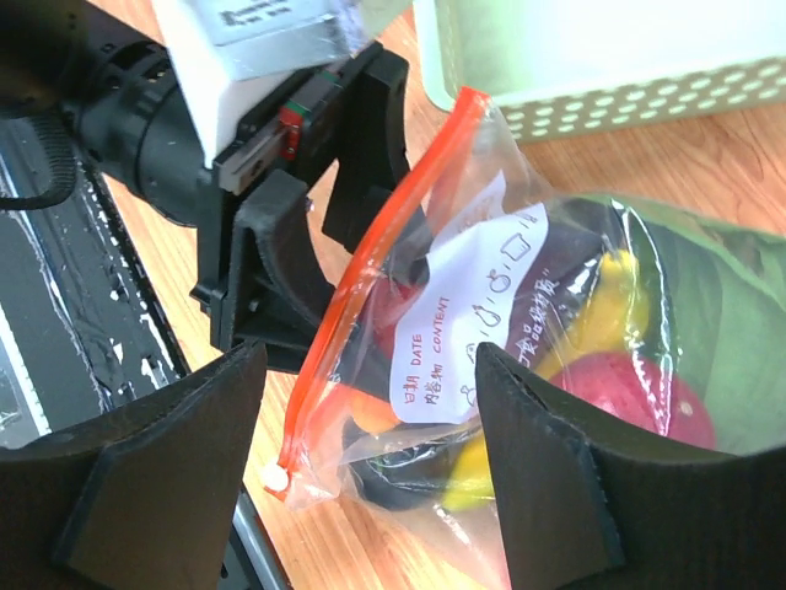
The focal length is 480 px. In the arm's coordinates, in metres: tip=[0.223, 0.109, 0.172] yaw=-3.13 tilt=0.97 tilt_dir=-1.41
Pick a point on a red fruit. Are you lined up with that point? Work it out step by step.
Red fruit: at (623, 384)
Going straight down, the gripper lands at: (431, 345)
Error right in the image ≈ 0.092 m
Error up in the image ≈ -0.014 m
Image right, in the arm's axes = (cos(yaw), sin(yaw)) = (cos(-3.13), sin(-3.13)) = (-1.000, -0.012)
Image up, in the arm's axes = (-sin(yaw), cos(yaw)) = (0.012, -1.000)
Move = error right * image right + error up * image up = 0.092 * (-1.000, -0.012) + (-0.014) * (0.012, -1.000) = (-0.092, 0.013) m
New position = tip + move = (0.223, 0.109) + (-0.092, 0.013) = (0.131, 0.122) m
Distance to move = sqrt((-0.092)^2 + 0.013^2) = 0.093 m
Lined up (within 0.02 m)? 0.093 >= 0.02, so no
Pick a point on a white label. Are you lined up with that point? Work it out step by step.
White label: at (484, 252)
Going straight down, the gripper lands at: (431, 345)
Error right in the image ≈ 0.035 m
Error up in the image ≈ 0.041 m
Image right, in the arm's axes = (cos(yaw), sin(yaw)) = (cos(-3.13), sin(-3.13)) = (-1.000, -0.012)
Image up, in the arm's axes = (-sin(yaw), cos(yaw)) = (0.012, -1.000)
Move = error right * image right + error up * image up = 0.035 * (-1.000, -0.012) + 0.041 * (0.012, -1.000) = (-0.035, -0.041) m
New position = tip + move = (0.223, 0.109) + (-0.035, -0.041) = (0.188, 0.068) m
Distance to move = sqrt((-0.035)^2 + (-0.041)^2) = 0.054 m
Lined up (within 0.02 m)? 0.054 >= 0.02, so no
